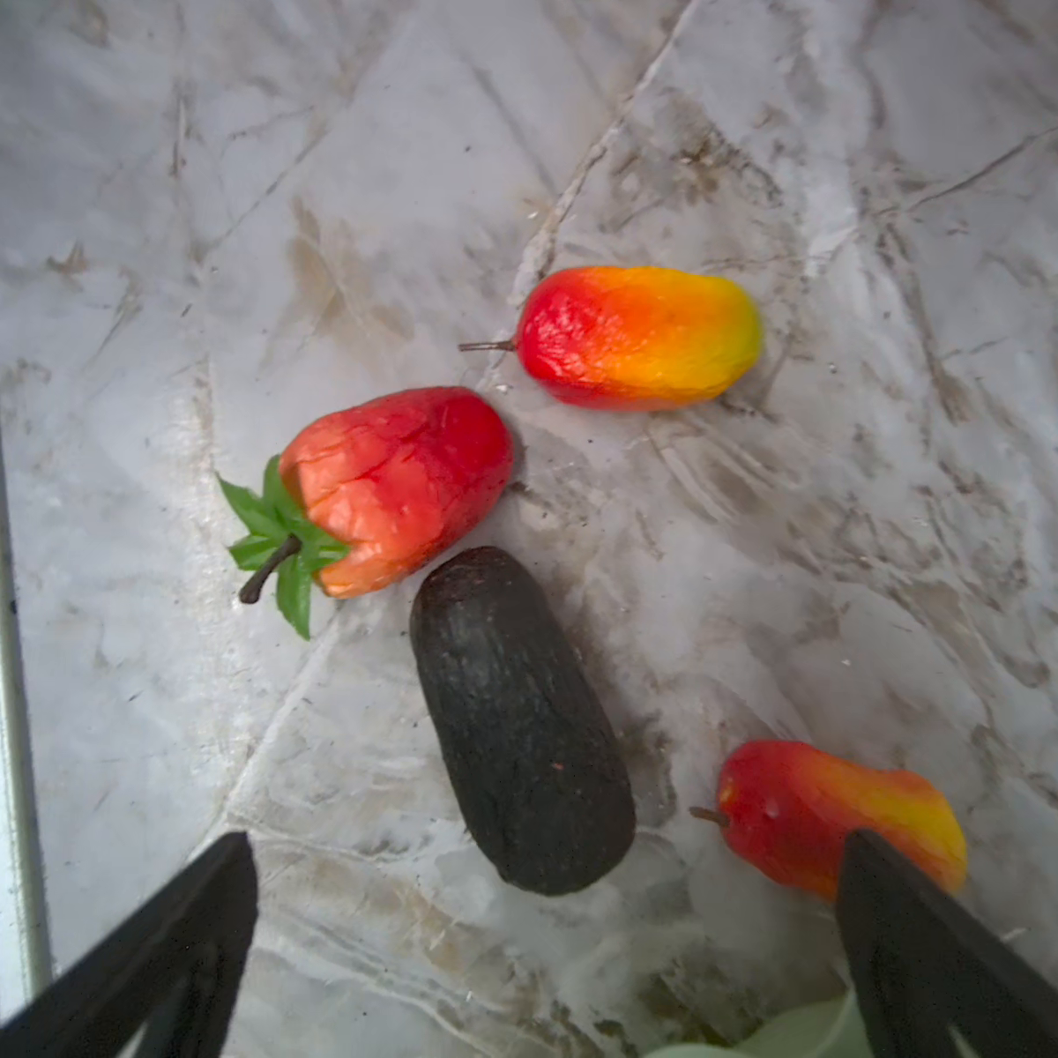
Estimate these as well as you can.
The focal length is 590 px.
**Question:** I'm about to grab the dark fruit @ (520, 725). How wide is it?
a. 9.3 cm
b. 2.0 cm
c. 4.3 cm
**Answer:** c.

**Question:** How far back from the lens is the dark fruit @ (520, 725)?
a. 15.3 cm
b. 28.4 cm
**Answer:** a.

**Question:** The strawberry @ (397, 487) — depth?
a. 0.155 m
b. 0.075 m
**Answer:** a.

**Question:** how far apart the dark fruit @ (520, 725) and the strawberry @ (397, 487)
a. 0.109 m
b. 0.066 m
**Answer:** b.

